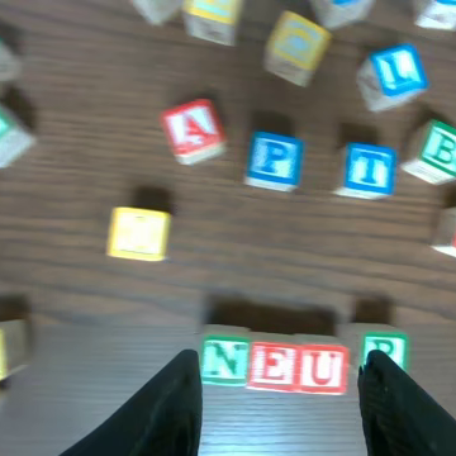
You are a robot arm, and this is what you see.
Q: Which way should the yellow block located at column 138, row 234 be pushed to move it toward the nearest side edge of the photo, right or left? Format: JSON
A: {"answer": "left"}
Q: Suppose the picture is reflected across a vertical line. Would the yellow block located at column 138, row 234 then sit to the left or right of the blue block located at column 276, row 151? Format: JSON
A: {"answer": "right"}
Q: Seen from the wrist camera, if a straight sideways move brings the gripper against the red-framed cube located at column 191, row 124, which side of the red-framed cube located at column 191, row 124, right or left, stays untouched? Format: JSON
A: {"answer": "left"}
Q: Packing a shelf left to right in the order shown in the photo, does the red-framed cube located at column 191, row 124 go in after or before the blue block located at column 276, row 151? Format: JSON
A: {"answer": "before"}
